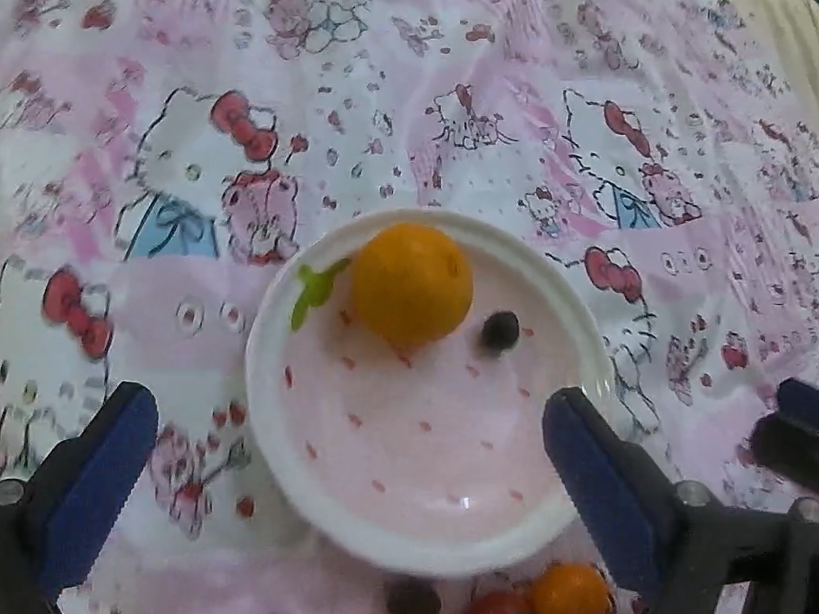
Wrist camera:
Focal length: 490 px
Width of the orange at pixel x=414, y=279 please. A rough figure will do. 6 cm
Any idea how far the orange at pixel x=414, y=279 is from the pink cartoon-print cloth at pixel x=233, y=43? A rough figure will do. 24 cm
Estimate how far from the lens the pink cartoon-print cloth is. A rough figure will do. 34 cm
